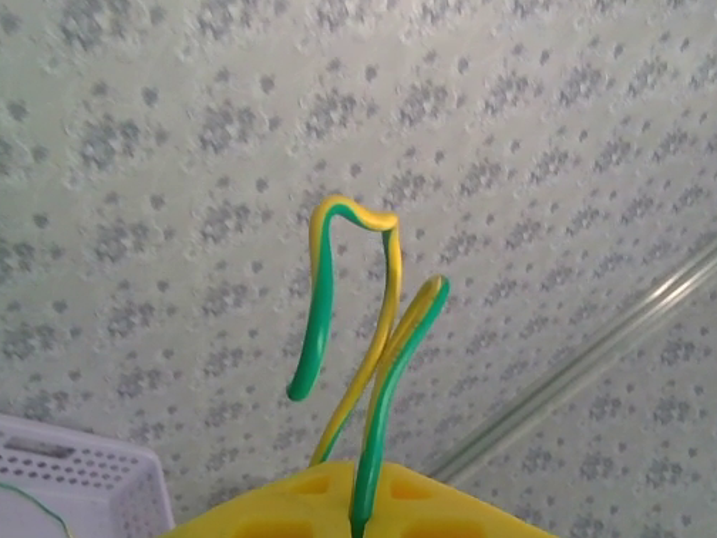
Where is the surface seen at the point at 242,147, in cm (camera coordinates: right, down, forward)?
(-9.4, -9.8, 45.4)

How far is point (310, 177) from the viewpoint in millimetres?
496

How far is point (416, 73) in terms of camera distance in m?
0.476

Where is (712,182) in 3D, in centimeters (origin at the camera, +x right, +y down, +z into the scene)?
(46.6, -11.3, 74.0)

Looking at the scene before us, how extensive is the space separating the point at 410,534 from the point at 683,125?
0.717 m

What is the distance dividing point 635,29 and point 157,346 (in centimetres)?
55.3

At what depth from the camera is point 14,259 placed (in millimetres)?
434

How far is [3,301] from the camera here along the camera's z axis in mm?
450

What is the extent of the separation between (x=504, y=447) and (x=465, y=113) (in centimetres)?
57.8

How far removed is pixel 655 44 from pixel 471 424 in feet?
1.916

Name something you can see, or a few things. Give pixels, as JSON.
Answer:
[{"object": "yellow-green wire", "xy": [353, 208]}]

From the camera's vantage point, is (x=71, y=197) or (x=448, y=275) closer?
(x=71, y=197)

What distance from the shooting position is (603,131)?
60.6 centimetres

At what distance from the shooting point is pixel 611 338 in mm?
849

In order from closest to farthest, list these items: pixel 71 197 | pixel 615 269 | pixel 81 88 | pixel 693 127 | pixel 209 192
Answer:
1. pixel 81 88
2. pixel 71 197
3. pixel 209 192
4. pixel 693 127
5. pixel 615 269

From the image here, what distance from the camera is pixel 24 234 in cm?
42.5

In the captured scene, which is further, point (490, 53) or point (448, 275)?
point (448, 275)

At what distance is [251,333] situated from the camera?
579 millimetres
